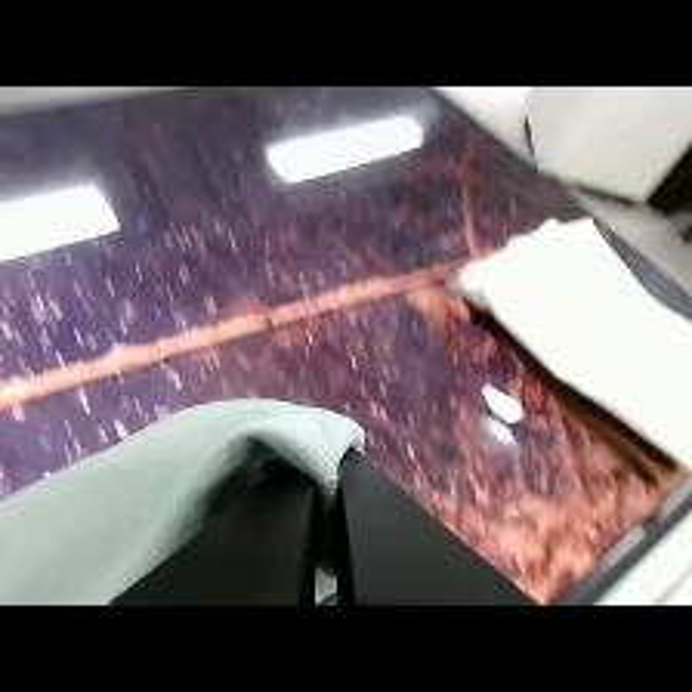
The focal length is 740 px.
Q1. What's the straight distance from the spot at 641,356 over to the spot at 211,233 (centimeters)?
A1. Around 55.2 centimeters, point to point.

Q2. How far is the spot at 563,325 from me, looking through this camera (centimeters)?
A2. 92.7 centimeters.

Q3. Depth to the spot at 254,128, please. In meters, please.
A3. It's roughly 1.012 meters from the lens.

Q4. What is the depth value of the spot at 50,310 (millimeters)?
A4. That's 738 millimeters.

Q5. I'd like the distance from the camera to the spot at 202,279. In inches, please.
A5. Its depth is about 32.1 inches.

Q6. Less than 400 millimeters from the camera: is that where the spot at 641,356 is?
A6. no

